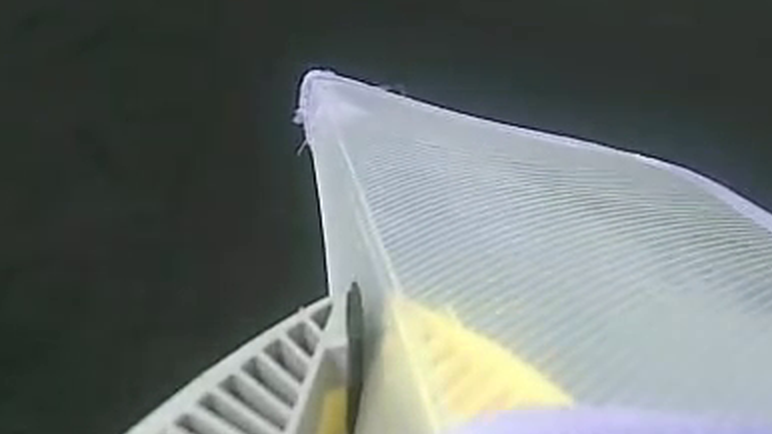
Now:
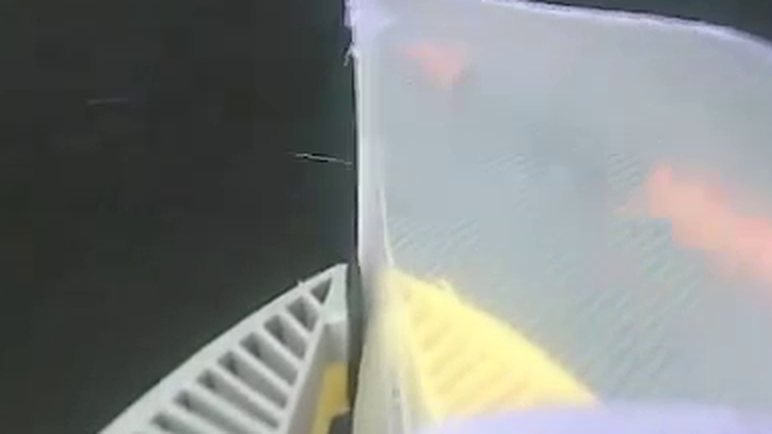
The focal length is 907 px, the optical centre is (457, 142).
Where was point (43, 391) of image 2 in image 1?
out of view
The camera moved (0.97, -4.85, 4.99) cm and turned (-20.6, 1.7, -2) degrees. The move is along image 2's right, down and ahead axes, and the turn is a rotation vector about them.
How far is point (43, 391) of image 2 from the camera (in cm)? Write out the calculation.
In image 1: out of view, so can't triangulate
Depth: about 23.3 cm
